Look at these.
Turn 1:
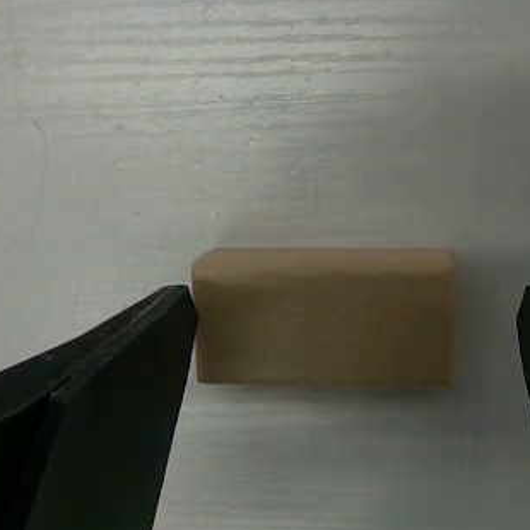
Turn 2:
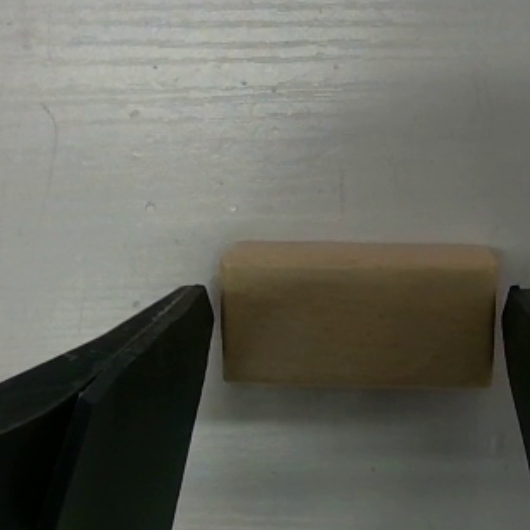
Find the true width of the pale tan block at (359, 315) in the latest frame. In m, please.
0.031m

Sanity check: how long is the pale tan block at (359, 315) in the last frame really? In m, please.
0.059m

